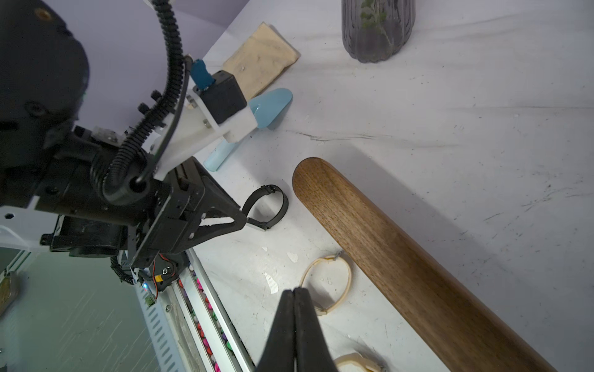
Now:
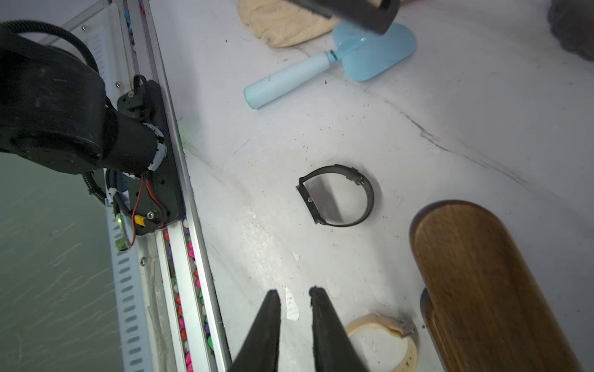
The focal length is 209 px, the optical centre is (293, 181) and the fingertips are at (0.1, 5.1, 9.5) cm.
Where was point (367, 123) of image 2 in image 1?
[280, 147]
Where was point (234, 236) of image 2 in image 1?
[224, 257]
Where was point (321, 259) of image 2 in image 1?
[280, 241]
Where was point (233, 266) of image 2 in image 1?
[228, 278]
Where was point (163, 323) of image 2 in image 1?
[192, 348]
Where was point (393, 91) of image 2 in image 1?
[288, 123]
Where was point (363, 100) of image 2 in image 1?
[274, 136]
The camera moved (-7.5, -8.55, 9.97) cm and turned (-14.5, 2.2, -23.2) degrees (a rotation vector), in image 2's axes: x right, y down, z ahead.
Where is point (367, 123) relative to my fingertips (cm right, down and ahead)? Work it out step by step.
Same point in image 1: (280, 147)
Lens distortion: small
With the camera's turn undone = (280, 147) rotated by (14.5, -2.2, 23.2) degrees = (298, 86)
Parallax in x = 298 - 367 = -69 px
Pixels from centre = 298 - 293 = 5 px
Depth = (focal length * move right - pixels from centre * move ahead) / parallax = (209 * (-7.5) - 5 * 9.97) / (-69) = (-1567.5 - 49.85) / (-69) = -1617.35 / (-69) = 23.4 cm
Right of the camera ~ 8.4 cm
Down from the camera ~ -6.1 cm
From the fingertips = (right, down, depth) - fingertips = (8.4, -6.1, 23.4) - (0.1, 5.1, 9.5) = (8.3, -11.2, 13.9) cm
If I closed now, would that point be between the fingertips? no
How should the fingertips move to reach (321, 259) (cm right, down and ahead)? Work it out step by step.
Same point in image 1: (280, 241)
Lens distortion: small
With the camera's turn undone = (280, 241) rotated by (14.5, -2.2, 23.2) degrees = (261, 177)
Parallax in y = 177 - 259 = -82 px
Pixels from centre = 177 - 181 = -4 px
Depth = (focal length * move down - pixels from centre * move ahead) / parallax = (209 * (-8.55) - (-4) * 9.97) / (-82) = (-1786.95 - (-39.88)) / (-82) = -1747.07 / (-82) = 21.3 cm
Right of the camera ~ 2.9 cm
Down from the camera ~ 7.4 cm
From the fingertips = (right, down, depth) - fingertips = (2.9, 7.4, 21.3) - (0.1, 5.1, 9.5) = (2.8, 2.3, 11.8) cm
If I closed now, would that point be between the fingertips? no
